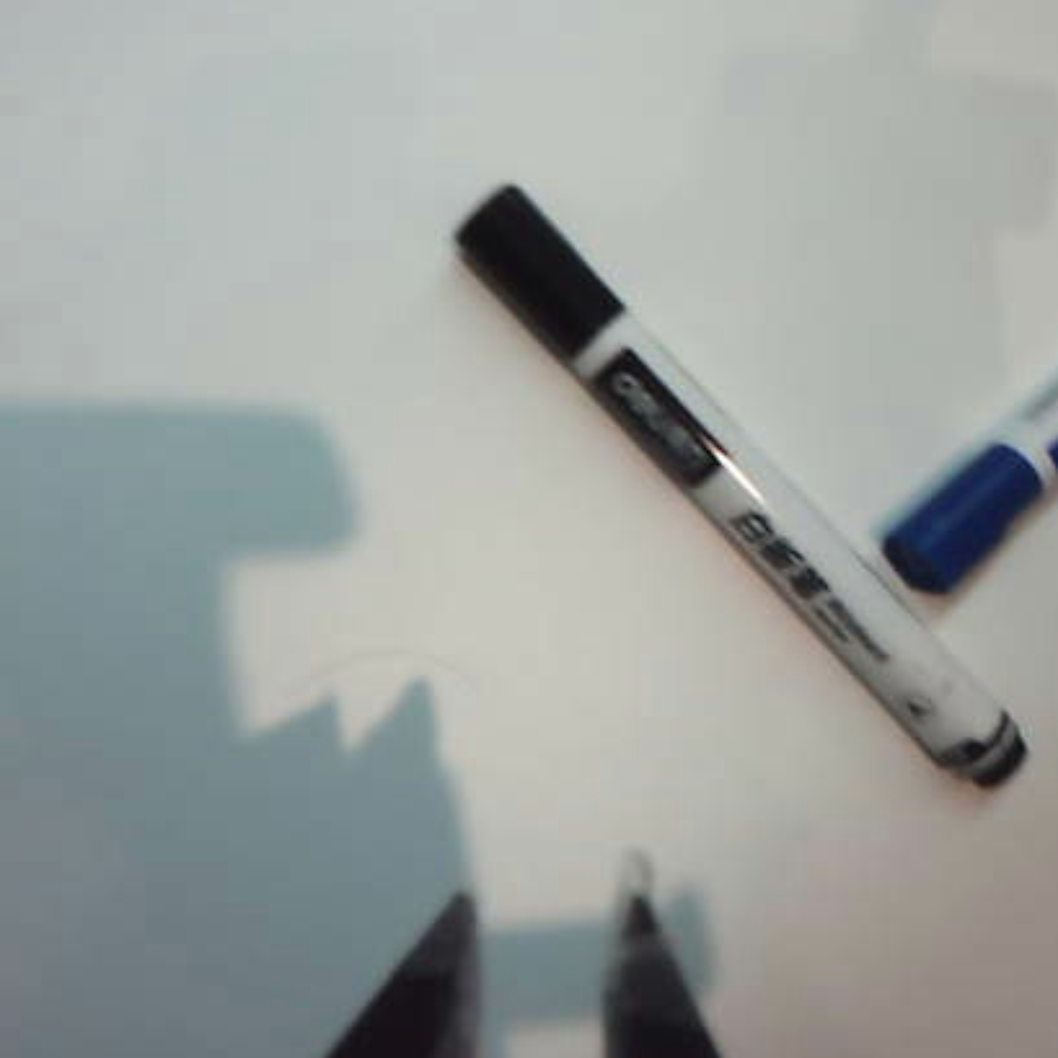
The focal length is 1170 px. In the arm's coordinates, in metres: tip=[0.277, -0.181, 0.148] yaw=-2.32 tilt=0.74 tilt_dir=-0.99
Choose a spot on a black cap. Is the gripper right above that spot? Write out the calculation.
Black cap: pixel (513, 247)
Where the gripper would land: (463, 821)
Error right in the picture ≈ 0.002 m
Error up in the picture ≈ 0.100 m
Picture right, in the arm's axes = (cos(yaw), sin(yaw)) = (cos(-2.32), sin(-2.32)) = (-0.681, -0.732)
Picture up, in the arm's axes = (-sin(yaw), cos(yaw)) = (0.732, -0.681)
Move = error right · picture right + error up · picture up = 0.002 · (-0.681, -0.732) + 0.100 · (0.732, -0.681) = (0.072, -0.070) m
New position = tip + move = (0.277, -0.181) + (0.072, -0.070) = (0.349, -0.251) m
Distance to move = √(0.072² + (-0.070)²) = 0.100 m
Lined up (within 0.02 m)? 0.100 ≥ 0.02, so no
